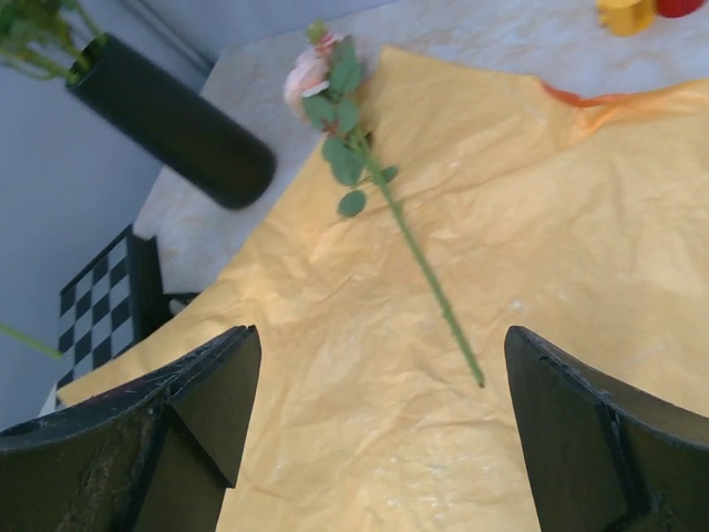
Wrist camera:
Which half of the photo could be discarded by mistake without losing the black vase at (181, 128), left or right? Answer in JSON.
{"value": "right"}

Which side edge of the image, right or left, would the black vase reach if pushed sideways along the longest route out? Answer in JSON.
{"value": "right"}

